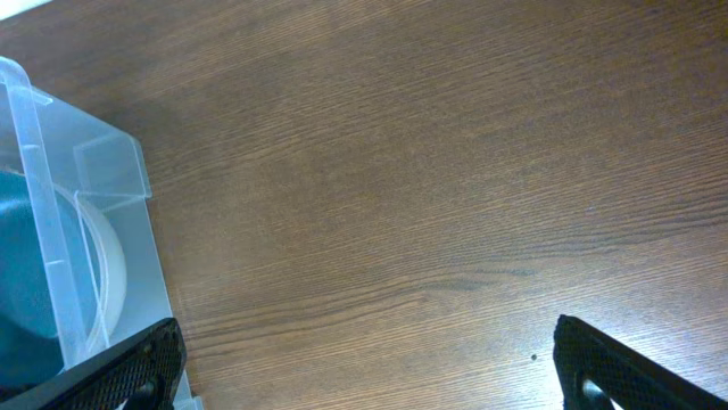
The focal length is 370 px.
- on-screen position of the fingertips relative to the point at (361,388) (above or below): above
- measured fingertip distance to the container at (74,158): 0.32 m
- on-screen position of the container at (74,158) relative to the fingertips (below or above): above
